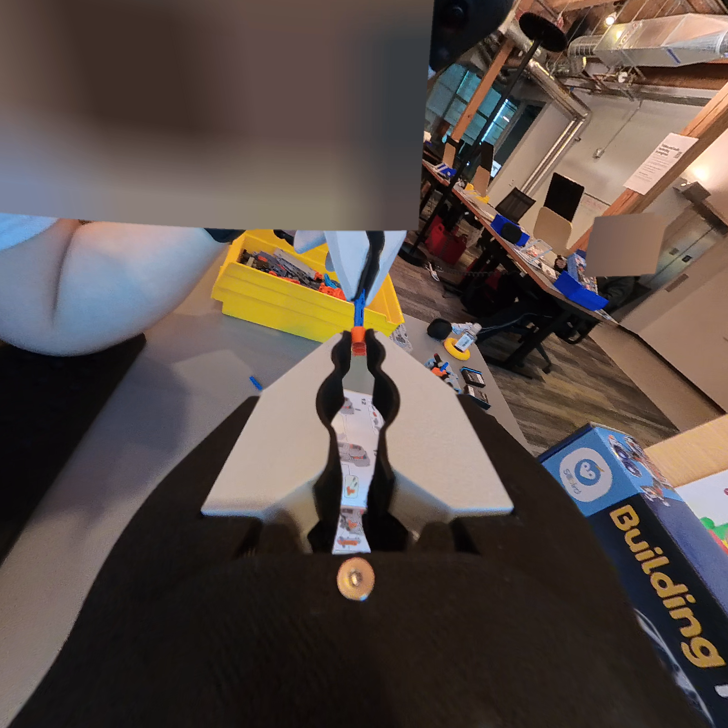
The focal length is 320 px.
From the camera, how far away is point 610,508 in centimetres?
25.7

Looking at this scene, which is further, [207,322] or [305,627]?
[207,322]

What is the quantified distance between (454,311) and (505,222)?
82.8 centimetres

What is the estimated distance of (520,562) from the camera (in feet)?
0.186

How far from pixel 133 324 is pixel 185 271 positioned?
0.076 metres

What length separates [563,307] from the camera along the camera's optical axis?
6.719 feet

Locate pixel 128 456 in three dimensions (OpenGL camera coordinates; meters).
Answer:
(-0.224, -0.087, -0.300)

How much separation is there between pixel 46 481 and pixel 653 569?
458mm

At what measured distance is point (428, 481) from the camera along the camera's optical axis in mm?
70

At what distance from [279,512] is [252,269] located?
420 millimetres

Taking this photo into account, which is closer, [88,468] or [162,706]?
[162,706]

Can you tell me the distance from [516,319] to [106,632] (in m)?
2.682

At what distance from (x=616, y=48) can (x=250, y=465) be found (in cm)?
601.0

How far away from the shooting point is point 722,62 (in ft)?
13.139

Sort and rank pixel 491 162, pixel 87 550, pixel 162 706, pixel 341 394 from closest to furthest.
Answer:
1. pixel 162 706
2. pixel 341 394
3. pixel 87 550
4. pixel 491 162

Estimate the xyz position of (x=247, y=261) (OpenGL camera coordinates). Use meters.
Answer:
(-0.220, 0.196, -0.589)

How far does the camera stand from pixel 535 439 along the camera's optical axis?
206.5cm

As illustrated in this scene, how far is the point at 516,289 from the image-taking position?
8.496ft

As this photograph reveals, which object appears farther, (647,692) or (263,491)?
(263,491)

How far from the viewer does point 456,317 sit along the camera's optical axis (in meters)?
2.863

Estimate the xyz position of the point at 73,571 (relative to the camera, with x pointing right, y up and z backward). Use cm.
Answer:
(-21.4, -15.2, -23.4)

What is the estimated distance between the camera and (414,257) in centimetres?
322.7

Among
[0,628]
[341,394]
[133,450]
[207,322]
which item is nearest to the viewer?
[341,394]
